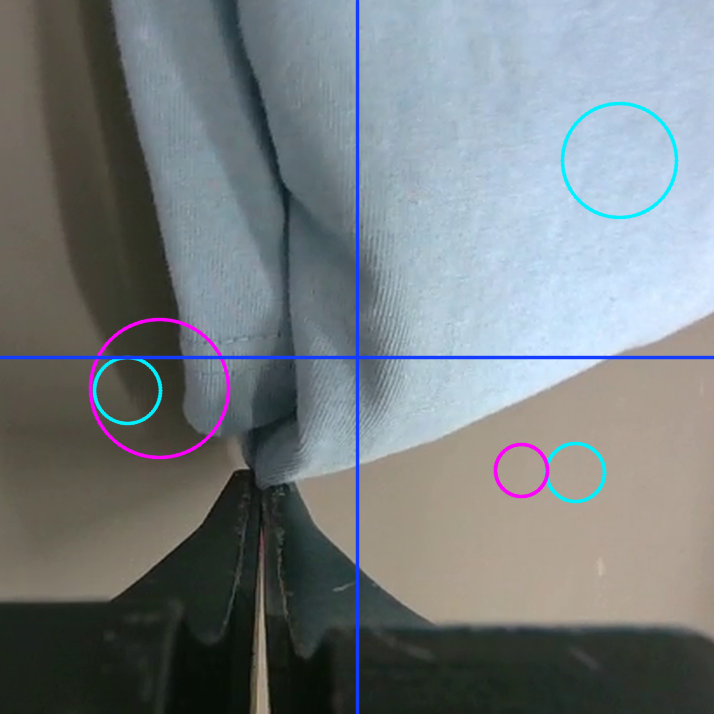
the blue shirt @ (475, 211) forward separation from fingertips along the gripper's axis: 1.7 centimetres
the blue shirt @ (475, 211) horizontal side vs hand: right
